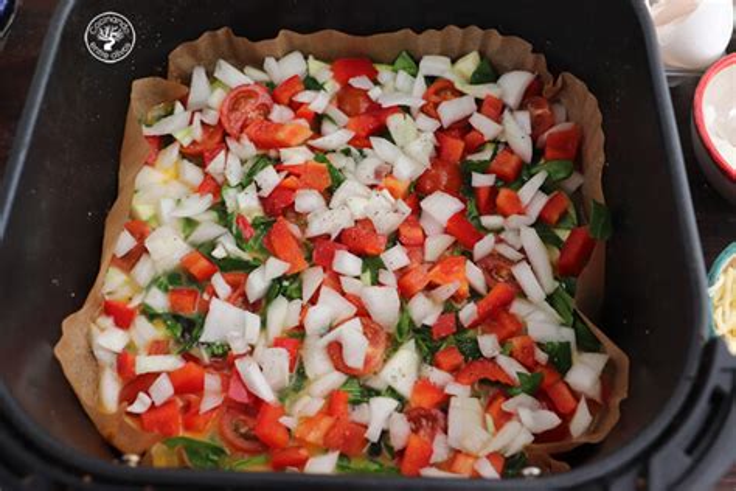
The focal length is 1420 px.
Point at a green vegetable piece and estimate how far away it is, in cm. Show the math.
Pixel: (199, 451)
Edge pixels: (163, 440), (222, 459)
Span in pixels = √((222 - 163)² + (459 - 440)²) = 62 px
Real span ≈ 2.1 cm
Depth = focal length · real span / span in pixels = 1420 · 2.1 / 62 = 48.1 cm
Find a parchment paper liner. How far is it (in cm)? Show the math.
Pixel: (329, 50)
Edge pixels: (106, 232), (600, 129)
Span in pixels = √((600 - 106)² + (232 - 129)²) = 505 px
Real span ≈ 20.2 cm
Depth = focal length · real span / span in pixels = 1420 · 20.2 / 505 = 56.8 cm
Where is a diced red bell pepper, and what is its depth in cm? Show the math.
Pixel: (277, 134)
Edge pixels: (246, 132), (311, 135)
Span in pixels = √((311 - 246)² + (135 - 132)²) = 65 px
Real span ≈ 2.6 cm
Depth = focal length · real span / span in pixels = 1420 · 2.6 / 65 = 56.8 cm
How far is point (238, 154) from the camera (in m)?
0.567
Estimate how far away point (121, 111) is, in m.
0.561
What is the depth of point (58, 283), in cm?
51.4
